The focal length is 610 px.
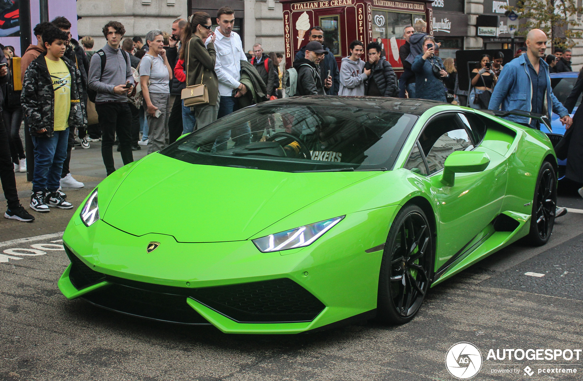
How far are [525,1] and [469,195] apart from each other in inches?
921

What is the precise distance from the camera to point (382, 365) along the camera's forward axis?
2.82 meters

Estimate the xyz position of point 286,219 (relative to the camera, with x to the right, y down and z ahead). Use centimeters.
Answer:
(-3, 14, 297)

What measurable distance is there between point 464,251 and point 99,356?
2451 mm

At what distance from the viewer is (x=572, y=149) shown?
22.0 feet

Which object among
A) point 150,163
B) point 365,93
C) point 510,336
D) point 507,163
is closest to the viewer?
point 510,336

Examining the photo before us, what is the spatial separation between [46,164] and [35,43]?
21.0ft

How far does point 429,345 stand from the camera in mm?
3082

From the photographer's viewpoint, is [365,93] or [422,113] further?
[365,93]

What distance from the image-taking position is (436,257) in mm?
3680

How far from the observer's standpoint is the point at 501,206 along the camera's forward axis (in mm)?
4559

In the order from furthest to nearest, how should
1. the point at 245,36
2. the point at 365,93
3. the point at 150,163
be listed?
the point at 245,36 → the point at 365,93 → the point at 150,163

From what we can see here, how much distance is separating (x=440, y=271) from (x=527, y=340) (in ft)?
2.34

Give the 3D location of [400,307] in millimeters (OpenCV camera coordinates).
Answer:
(592, 633, 3336)

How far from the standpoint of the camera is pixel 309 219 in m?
2.97

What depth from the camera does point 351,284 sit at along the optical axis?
2.96m

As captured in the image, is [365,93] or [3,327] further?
[365,93]

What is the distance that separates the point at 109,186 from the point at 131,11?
49.0ft

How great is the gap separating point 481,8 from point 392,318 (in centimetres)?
2636

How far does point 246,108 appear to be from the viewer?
4.61 metres

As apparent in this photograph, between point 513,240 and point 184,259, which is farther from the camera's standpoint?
point 513,240

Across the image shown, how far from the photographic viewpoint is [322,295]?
9.31 feet

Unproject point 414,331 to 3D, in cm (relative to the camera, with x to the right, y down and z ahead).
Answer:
(65, 75, 326)
